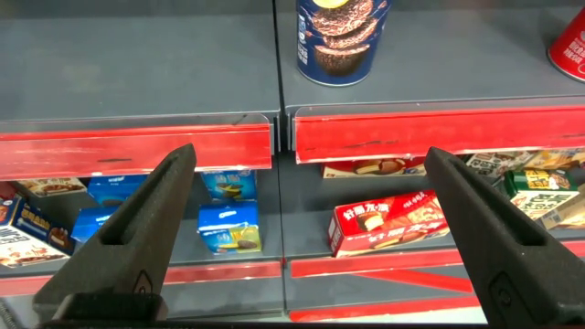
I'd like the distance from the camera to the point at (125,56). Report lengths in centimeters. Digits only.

27.3

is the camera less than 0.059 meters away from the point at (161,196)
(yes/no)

No.

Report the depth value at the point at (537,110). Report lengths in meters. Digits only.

0.237

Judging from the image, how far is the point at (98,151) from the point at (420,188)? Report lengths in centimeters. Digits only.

57.2

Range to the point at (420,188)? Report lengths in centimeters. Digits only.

61.9

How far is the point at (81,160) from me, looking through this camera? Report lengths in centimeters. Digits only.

23.6

